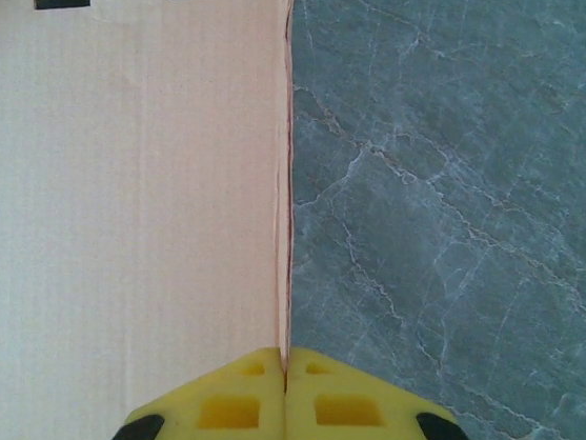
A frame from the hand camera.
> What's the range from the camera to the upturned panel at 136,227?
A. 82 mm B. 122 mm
B
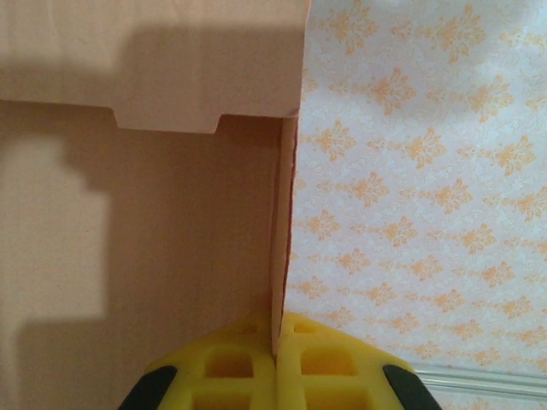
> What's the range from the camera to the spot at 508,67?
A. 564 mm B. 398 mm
B
